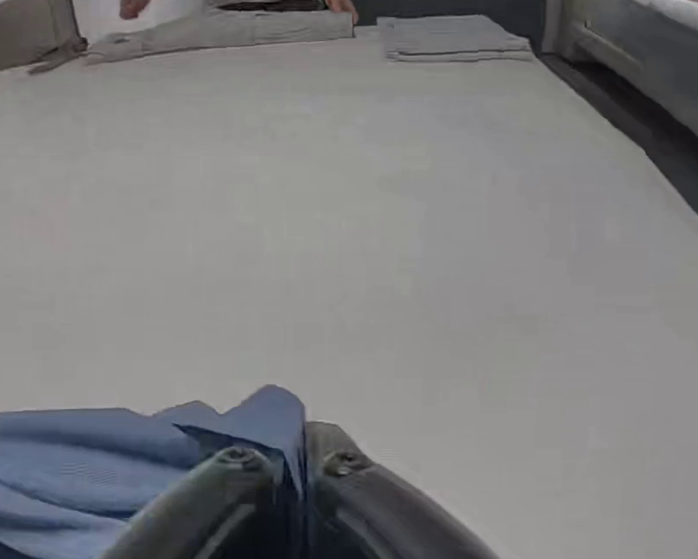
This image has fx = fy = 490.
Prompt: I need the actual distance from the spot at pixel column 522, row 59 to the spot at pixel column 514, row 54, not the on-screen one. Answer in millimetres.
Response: 18 millimetres.

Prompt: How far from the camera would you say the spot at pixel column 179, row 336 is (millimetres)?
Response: 367 millimetres.

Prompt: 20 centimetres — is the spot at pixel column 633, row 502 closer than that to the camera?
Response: No.

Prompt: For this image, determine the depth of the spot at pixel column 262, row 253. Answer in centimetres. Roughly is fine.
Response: 44 centimetres.

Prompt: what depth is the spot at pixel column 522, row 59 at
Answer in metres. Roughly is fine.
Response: 0.85 metres.

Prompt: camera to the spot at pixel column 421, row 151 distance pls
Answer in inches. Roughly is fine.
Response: 23 inches.

